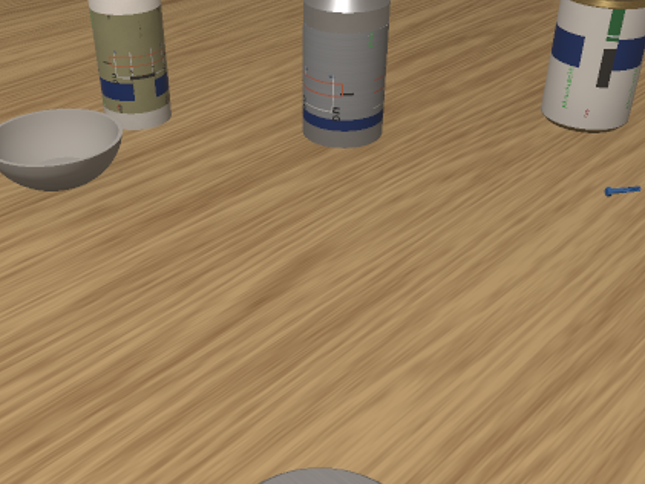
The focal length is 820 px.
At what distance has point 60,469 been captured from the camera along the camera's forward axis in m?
0.378

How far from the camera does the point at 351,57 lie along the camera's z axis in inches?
25.07

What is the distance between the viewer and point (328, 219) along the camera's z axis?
579 mm

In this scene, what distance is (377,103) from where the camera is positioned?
2.201ft

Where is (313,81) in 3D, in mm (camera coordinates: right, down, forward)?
(-8, -127, 658)

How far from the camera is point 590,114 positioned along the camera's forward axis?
695mm

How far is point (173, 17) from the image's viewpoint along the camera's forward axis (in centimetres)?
97.0

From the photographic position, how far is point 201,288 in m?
0.505

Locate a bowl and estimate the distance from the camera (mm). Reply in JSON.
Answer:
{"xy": [54, 146], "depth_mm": 650}

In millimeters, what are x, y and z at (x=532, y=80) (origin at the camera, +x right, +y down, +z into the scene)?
(203, -156, 810)

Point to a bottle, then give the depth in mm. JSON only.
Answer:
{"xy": [127, 28], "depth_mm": 656}

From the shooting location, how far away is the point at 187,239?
1.816ft
